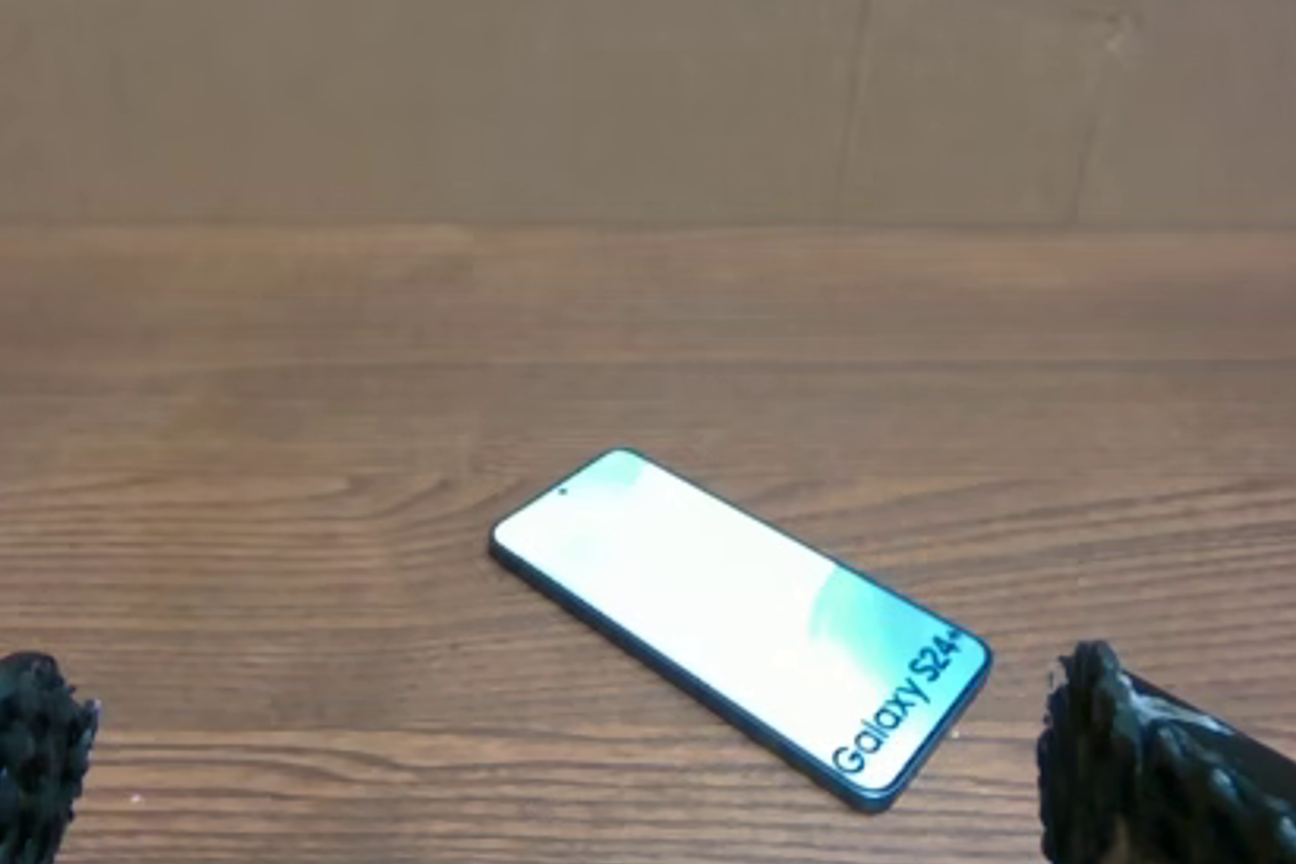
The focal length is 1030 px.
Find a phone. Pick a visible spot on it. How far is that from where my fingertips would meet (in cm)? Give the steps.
Where the fingertips would meet: at (567, 711), depth ≈ 9.5 cm
Phone: at (837, 673), depth ≈ 31.2 cm
Forward = object depth - fingertip depth = 31.2 - 9.5 = 21.7 cm
Right of the fingertips ≈ 8.0 cm
Down from the fingertips ≈ 6.5 cm
Distance = √(forward² + right² + down²) = √(21.7² + 8.0² + 6.5²) = 24.0 cm
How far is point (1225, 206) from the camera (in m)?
0.627
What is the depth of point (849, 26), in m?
0.571
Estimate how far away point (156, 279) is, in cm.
56.8
